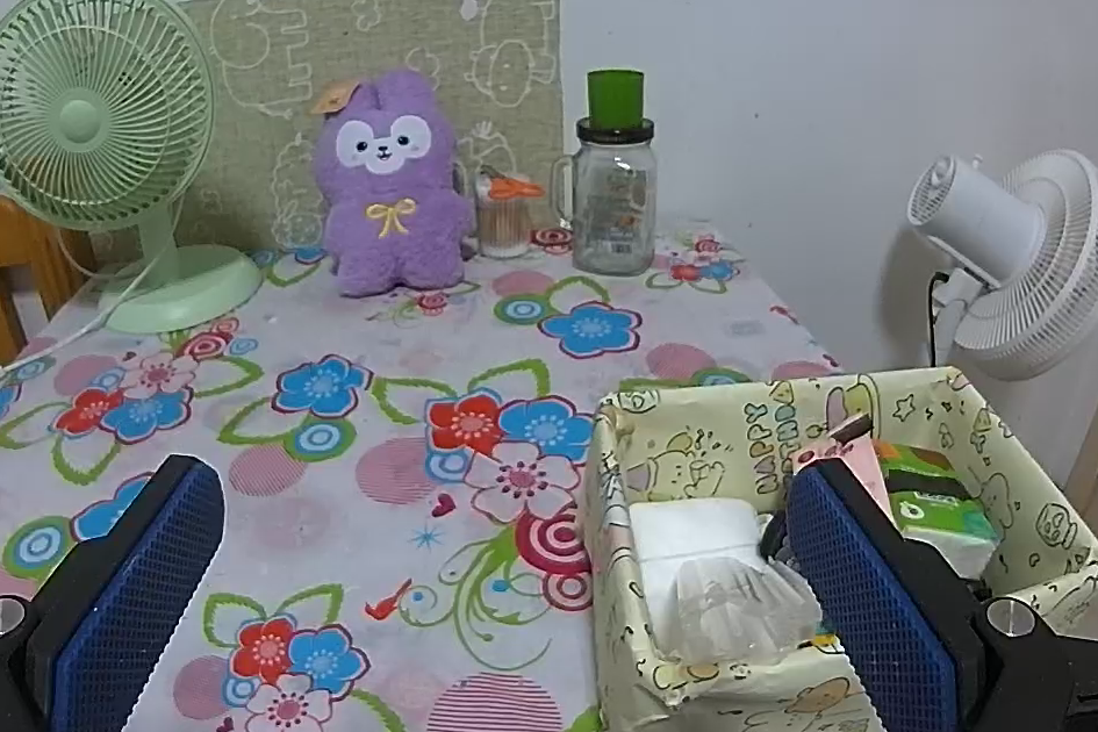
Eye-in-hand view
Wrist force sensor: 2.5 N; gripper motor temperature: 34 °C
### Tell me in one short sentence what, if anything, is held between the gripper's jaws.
The gripper isn't holding anything; its jaws are open and empty.

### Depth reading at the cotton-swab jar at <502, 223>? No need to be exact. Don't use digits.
Twenty-eight inches.

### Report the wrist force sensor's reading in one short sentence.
The wrist force sensor reads 2.5 N.

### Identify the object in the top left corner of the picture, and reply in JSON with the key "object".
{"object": "light green electric fan"}

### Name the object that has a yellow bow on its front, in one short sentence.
It is a purple plush toy.

